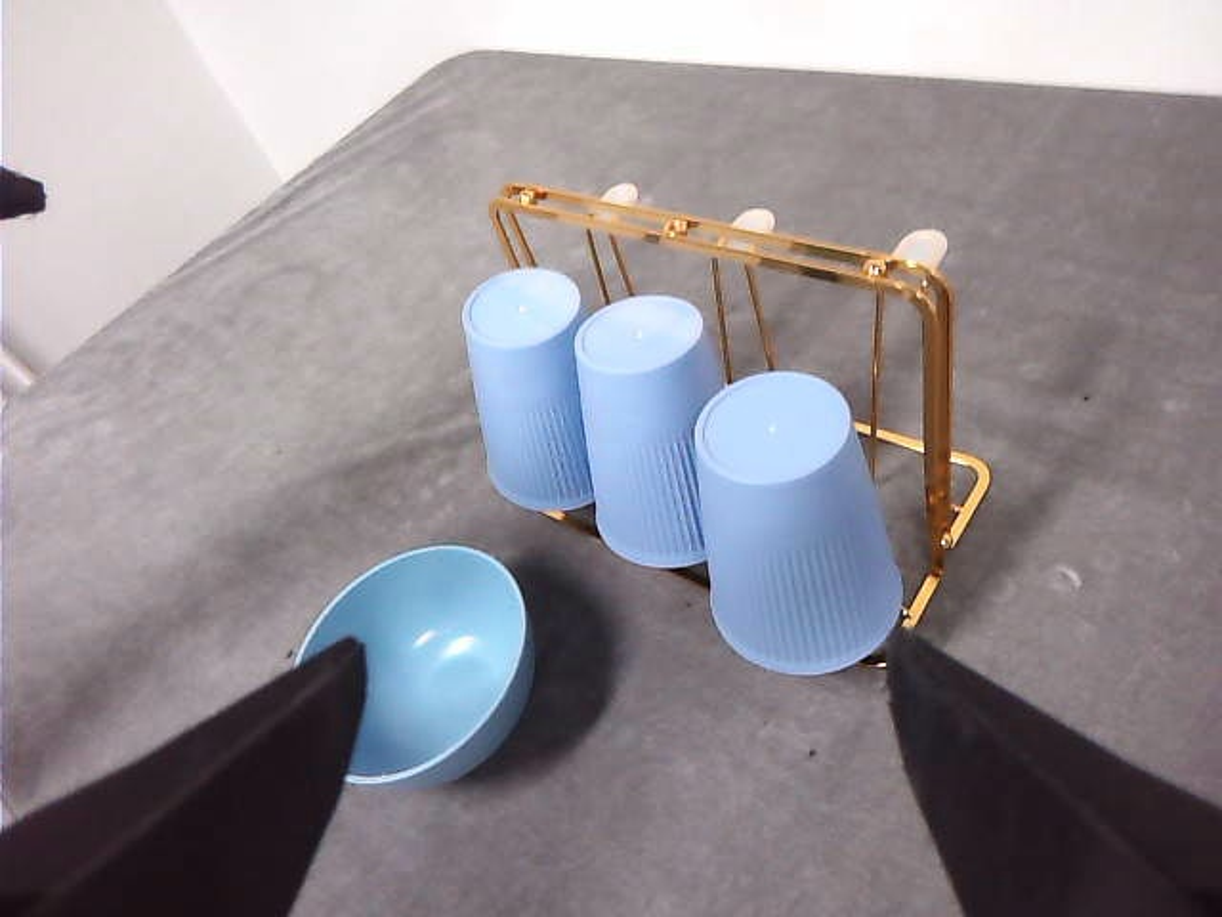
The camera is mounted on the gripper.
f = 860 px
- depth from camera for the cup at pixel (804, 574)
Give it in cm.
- 31.3 cm.
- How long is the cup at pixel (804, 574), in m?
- 0.118 m.
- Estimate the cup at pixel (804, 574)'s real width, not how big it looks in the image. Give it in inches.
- 2.6 in.
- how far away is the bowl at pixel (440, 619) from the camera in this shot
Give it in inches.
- 17.9 in.
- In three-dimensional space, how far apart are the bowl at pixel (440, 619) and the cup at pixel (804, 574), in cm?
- 22.0 cm.
